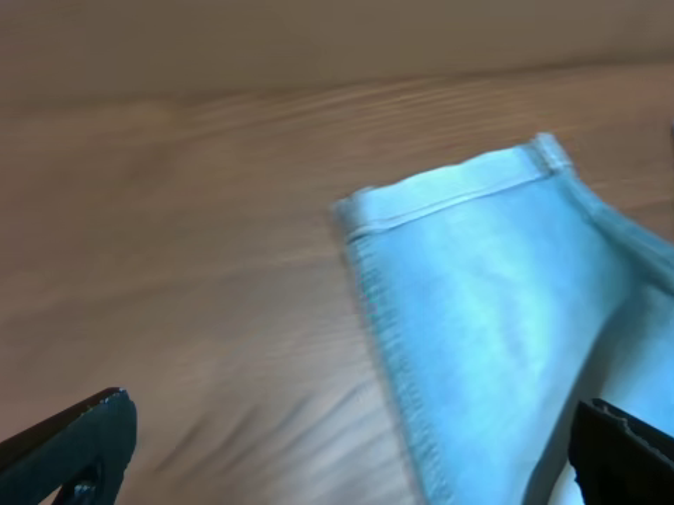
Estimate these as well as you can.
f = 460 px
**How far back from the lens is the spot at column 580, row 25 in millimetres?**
394

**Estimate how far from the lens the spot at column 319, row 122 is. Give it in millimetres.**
376

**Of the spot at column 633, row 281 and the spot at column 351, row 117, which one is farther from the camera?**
spot at column 351, row 117

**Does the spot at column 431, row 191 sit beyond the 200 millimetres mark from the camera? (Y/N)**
Y

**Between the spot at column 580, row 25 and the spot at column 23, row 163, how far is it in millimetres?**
469

